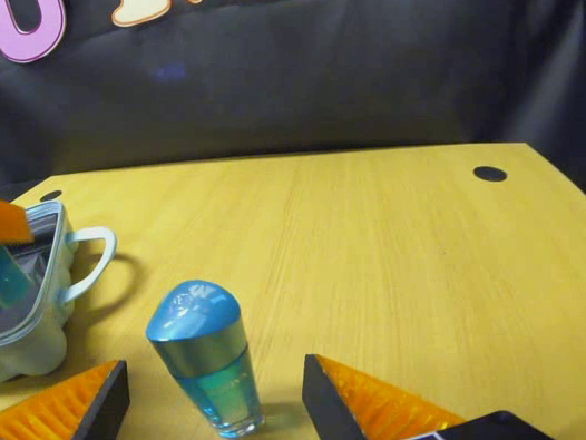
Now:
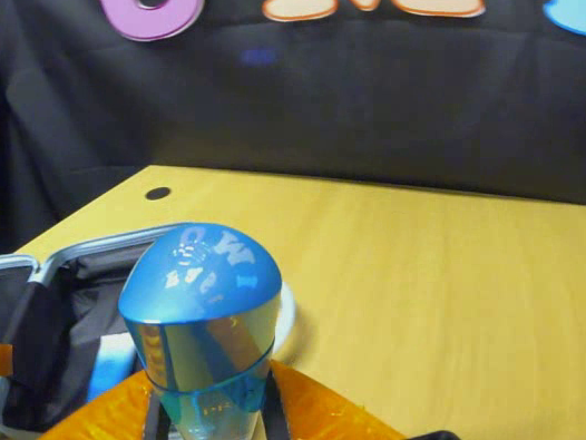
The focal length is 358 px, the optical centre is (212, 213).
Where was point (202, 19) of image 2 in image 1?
[66, 36]
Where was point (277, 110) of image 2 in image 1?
[137, 106]
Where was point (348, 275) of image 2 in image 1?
[189, 232]
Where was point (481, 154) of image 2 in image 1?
[332, 111]
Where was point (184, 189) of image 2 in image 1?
[72, 190]
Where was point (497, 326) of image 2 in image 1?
[339, 255]
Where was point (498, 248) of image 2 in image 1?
[351, 191]
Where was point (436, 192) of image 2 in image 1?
[295, 156]
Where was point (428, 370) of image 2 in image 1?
[253, 300]
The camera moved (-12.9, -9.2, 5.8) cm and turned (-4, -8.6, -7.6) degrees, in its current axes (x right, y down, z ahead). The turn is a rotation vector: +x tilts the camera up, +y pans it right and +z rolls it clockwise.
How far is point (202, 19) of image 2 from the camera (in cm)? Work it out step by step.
Same point in image 1: (66, 36)
Lens distortion: too large to triangulate
Depth by eye ≈ 56.3 cm
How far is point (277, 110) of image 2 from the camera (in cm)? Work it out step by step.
Same point in image 1: (137, 106)
Lens distortion: too large to triangulate
Depth by eye ≈ 61.5 cm
